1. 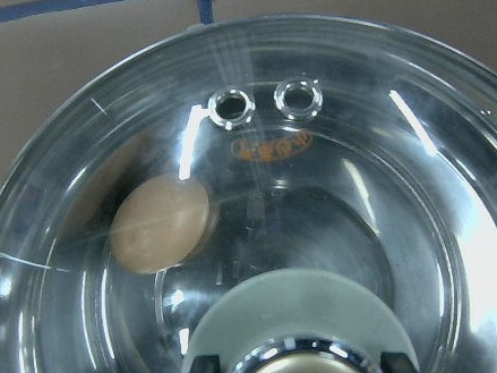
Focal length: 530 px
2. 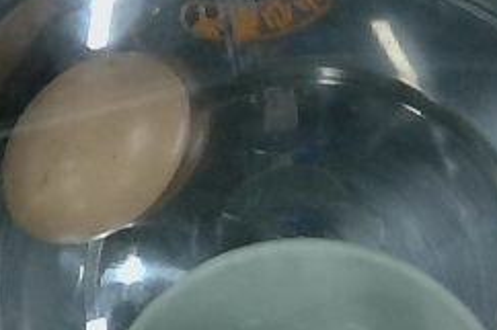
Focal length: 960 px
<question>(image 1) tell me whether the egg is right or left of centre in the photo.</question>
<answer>left</answer>
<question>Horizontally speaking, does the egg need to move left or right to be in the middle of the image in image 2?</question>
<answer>right</answer>
